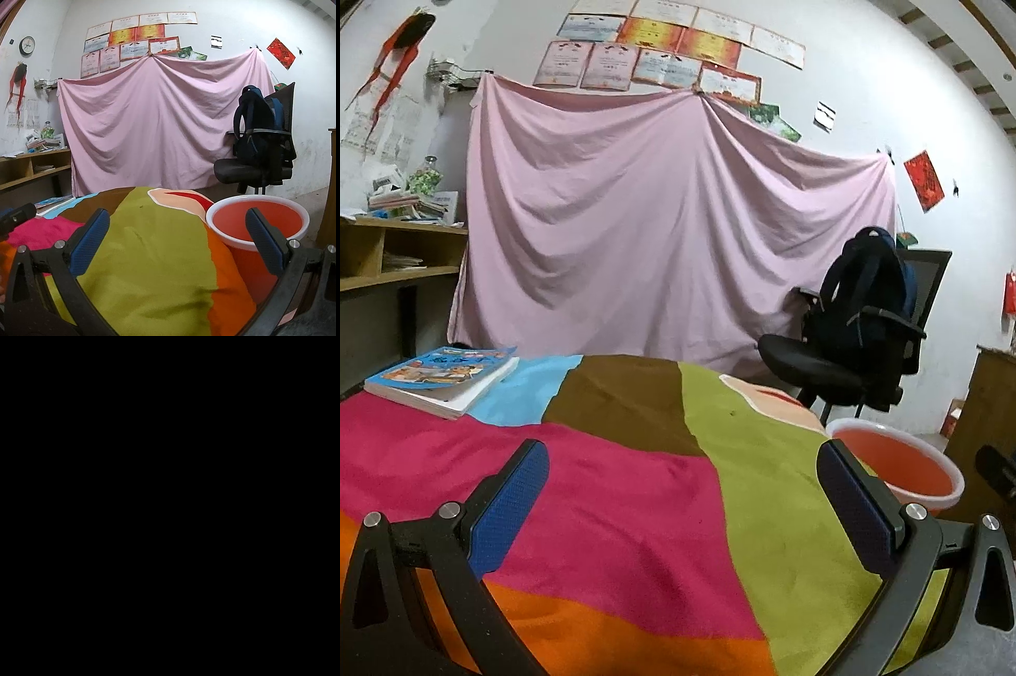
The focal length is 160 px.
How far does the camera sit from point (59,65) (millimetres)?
approx. 1121 millimeters
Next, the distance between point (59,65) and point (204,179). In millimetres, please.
approx. 1890 millimeters
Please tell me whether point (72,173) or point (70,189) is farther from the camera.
point (70,189)
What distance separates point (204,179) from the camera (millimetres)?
approx. 1229 millimeters
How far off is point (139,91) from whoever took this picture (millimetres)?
approx. 1151 millimeters
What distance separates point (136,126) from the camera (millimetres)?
approx. 1188 millimeters
